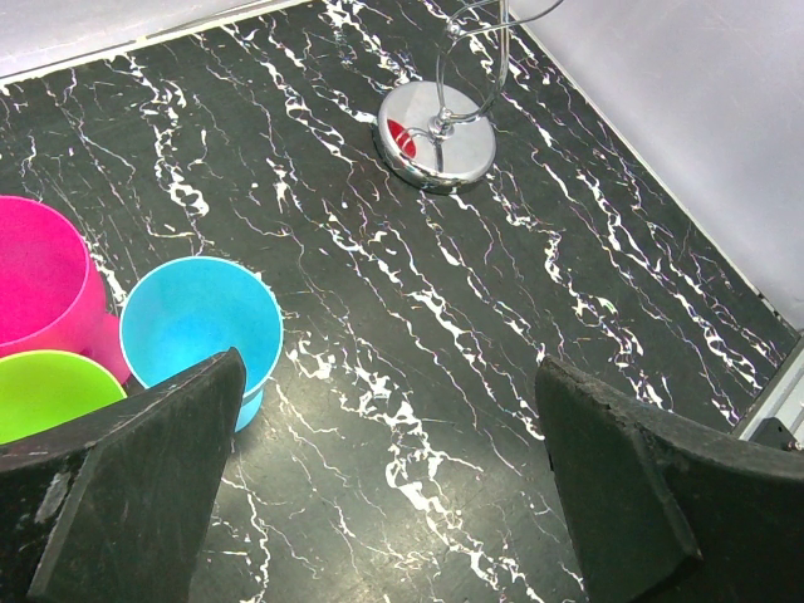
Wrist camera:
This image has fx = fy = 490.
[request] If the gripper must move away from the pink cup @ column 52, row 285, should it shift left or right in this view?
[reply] right
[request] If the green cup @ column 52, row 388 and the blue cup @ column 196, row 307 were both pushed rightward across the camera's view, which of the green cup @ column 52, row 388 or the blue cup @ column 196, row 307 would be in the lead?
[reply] the blue cup
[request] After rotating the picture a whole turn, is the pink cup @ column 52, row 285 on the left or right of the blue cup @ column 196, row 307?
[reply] left
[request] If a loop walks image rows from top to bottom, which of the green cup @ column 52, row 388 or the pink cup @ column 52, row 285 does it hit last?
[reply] the green cup
